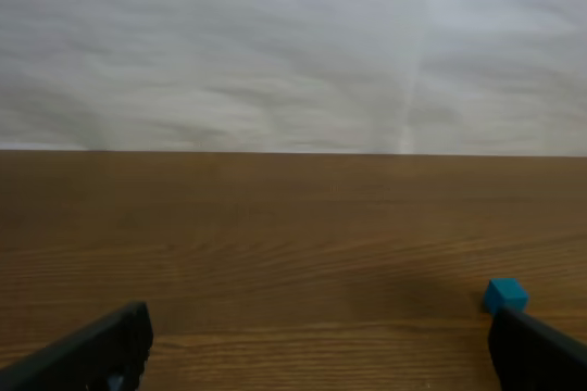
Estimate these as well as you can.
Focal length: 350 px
Q: How far is the small blue cube from the end of the gripper fingers in centimetres?
A: 29.2
